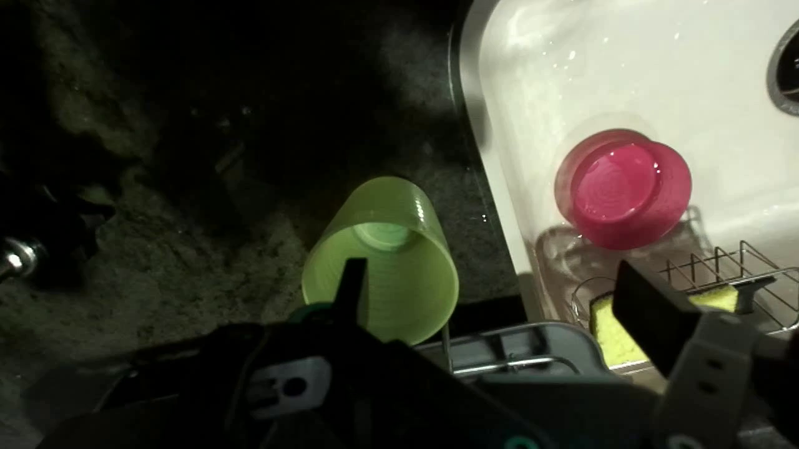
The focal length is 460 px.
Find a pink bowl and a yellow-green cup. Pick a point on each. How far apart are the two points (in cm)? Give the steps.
Pink bowl: at (622, 179), depth: about 50.2 cm
Yellow-green cup: at (406, 279), depth: about 26.7 cm
Offset in the image plane: about 25.2 cm
Depth offset = 50.2 - 26.7 = 23.5 cm
Straight-line distance = sqrt(offset in the image plane^2 + depth offset^2) = sqrt(25.2^2 + 23.5^2) = 34.5 cm
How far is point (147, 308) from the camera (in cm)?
33.6
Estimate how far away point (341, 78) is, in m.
0.26
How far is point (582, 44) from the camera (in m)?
0.45
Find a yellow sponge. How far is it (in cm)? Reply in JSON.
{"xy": [622, 351], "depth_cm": 40.4}
